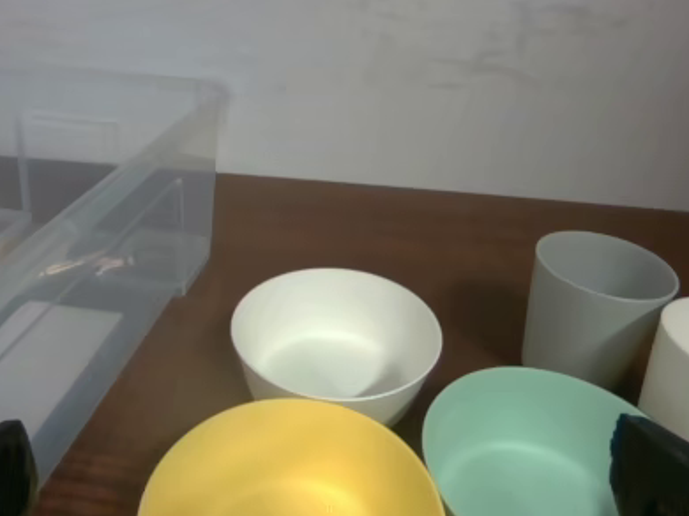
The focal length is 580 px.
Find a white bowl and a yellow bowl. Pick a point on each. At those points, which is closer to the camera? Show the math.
White bowl: pixel (336, 333), depth ≈ 38.0 cm
Yellow bowl: pixel (288, 483), depth ≈ 27.9 cm
Depths: 27.9 < 38.0
Closer: yellow bowl
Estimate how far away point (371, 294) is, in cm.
37.1
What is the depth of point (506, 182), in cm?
60.5
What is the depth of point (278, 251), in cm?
49.0
